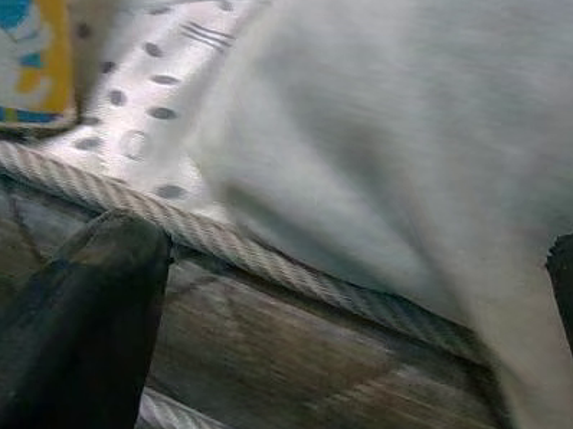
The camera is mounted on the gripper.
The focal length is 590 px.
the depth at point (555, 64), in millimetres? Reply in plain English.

The range from the camera to point (555, 64) is 101 millimetres.

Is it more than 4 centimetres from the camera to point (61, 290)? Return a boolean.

true

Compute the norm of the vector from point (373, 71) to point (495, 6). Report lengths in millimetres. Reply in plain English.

Taking depth into account, point (373, 71) and point (495, 6) are 27 millimetres apart.

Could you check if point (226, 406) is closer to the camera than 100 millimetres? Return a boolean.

false

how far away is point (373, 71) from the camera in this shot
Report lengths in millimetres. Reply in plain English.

The range from the camera to point (373, 71) is 122 millimetres.

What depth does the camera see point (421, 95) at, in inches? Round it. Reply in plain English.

In this image, the depth of point (421, 95) is roughly 5 inches.

